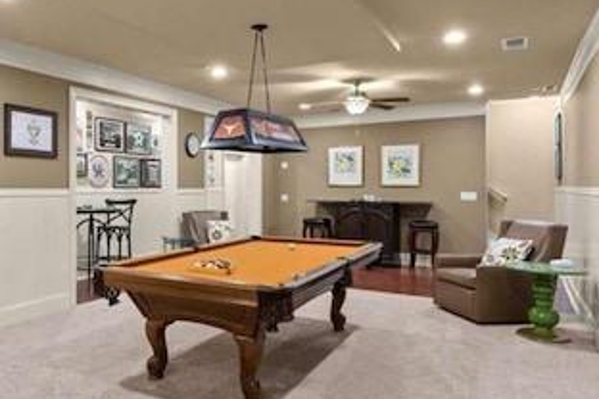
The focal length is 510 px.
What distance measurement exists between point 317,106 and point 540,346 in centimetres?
491

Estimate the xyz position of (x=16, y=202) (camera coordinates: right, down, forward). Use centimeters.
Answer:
(-263, 3, 428)

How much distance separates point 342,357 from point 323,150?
20.2 ft

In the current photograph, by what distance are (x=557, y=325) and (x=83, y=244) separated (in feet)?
19.0

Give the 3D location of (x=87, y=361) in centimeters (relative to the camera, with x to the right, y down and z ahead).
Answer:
(-150, 114, 341)

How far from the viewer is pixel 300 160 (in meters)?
9.87

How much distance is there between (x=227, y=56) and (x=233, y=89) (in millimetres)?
1968

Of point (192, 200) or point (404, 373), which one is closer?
point (404, 373)

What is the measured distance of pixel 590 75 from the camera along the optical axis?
487cm

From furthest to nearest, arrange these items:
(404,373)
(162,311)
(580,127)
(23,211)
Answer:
(580,127) > (23,211) > (404,373) > (162,311)

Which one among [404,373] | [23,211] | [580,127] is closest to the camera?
[404,373]

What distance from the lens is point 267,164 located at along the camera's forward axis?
9.77 meters

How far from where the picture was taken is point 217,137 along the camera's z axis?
3.89 metres

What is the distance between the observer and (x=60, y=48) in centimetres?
437

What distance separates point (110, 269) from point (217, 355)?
3.69ft

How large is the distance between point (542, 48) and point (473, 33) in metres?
0.97

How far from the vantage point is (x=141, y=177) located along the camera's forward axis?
799 cm

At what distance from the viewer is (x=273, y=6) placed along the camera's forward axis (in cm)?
339

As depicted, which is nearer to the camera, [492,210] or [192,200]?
[192,200]

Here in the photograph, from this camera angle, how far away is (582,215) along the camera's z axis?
17.1 ft

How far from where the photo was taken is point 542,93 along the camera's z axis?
7836 mm

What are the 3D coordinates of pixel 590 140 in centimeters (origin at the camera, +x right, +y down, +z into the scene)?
(232, -52, 492)

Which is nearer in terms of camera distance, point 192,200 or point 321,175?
point 192,200
